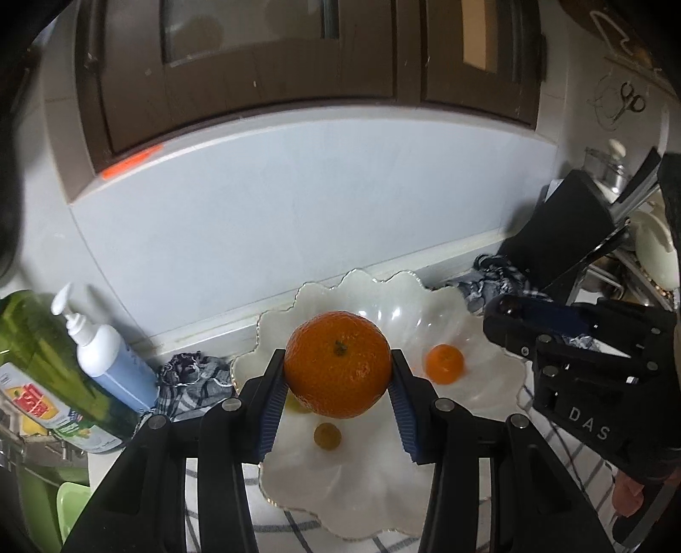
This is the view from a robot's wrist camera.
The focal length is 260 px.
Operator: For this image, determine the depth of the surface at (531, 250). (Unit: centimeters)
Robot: ~35.3 cm
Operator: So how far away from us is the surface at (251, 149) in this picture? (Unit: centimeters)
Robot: ~19.1 cm
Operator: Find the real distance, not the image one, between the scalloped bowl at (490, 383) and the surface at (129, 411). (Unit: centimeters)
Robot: ~42.5 cm
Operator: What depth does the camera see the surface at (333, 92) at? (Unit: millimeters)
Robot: ~237 mm
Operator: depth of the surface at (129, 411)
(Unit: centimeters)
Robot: ~21.8 cm
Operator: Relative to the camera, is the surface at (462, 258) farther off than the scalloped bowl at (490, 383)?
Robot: yes
